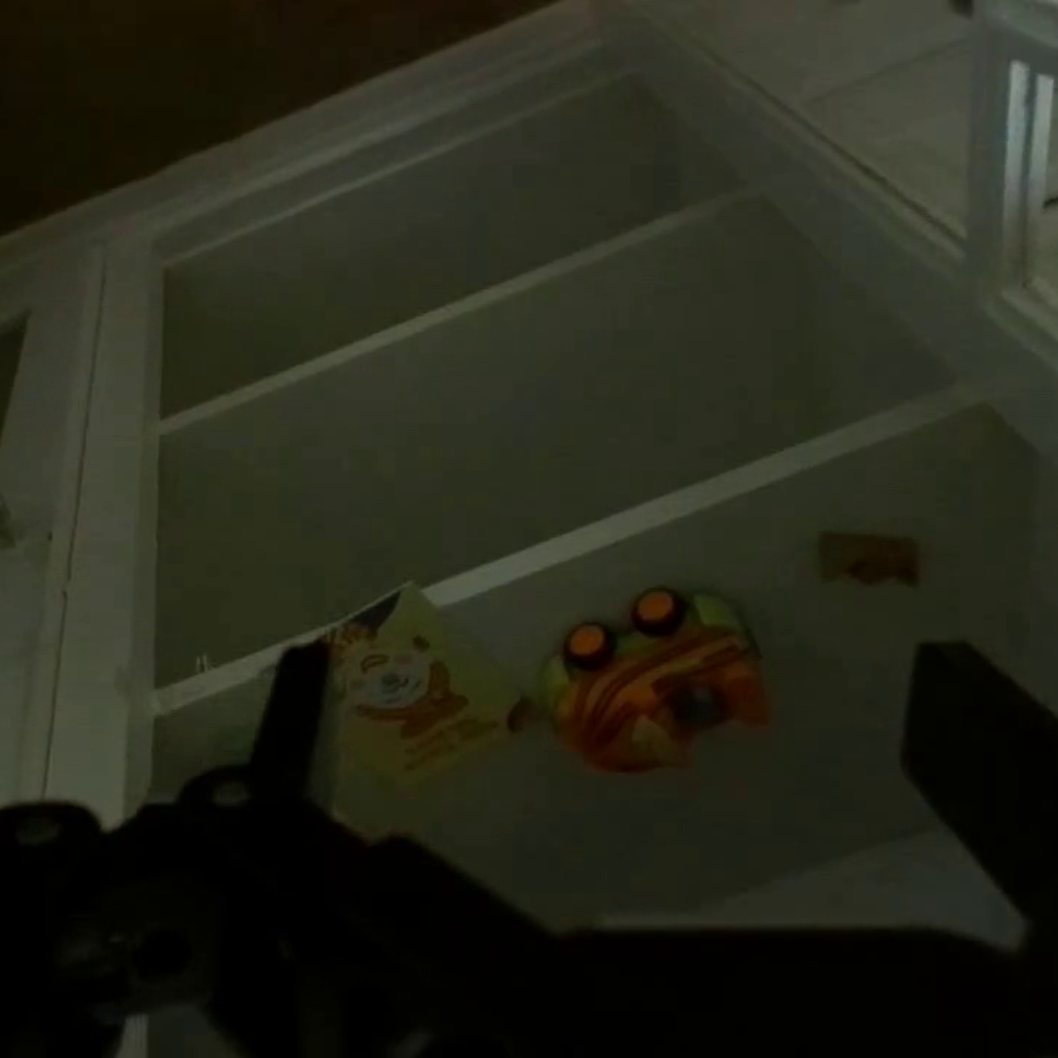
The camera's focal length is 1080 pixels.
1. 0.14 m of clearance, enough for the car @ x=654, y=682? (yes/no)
Yes
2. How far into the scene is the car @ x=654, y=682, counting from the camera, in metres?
0.578 m
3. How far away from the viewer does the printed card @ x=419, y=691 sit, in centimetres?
62.0 cm
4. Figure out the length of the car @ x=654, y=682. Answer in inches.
4.7 in
